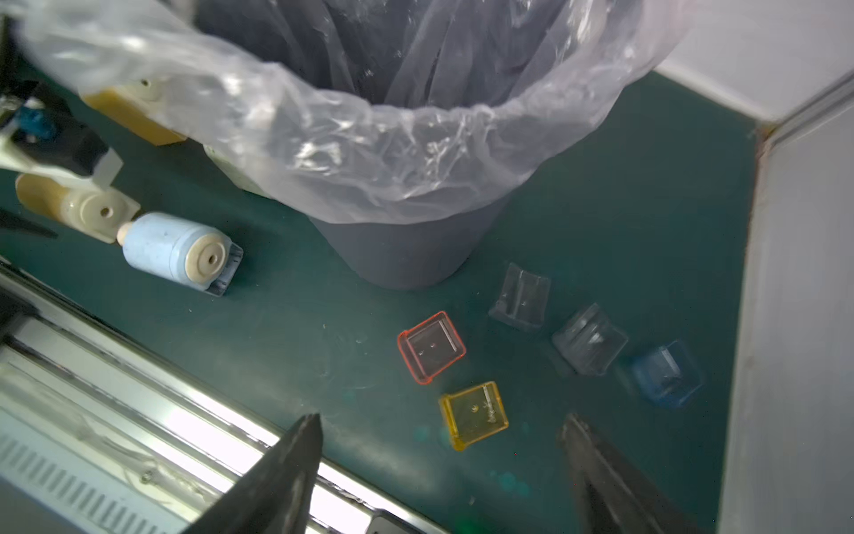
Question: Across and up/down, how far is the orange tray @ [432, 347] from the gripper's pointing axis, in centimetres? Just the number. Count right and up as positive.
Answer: -0.9, -15.6

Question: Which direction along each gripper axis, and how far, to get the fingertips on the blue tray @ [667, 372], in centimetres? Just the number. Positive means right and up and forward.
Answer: 28.1, -19.5, 21.5

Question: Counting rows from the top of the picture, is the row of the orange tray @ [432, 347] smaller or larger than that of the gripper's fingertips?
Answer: smaller

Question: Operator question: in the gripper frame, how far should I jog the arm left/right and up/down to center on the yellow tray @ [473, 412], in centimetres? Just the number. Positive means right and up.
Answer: 3.7, -20.2

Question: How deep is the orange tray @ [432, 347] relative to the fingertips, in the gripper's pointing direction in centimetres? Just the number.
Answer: 21.2

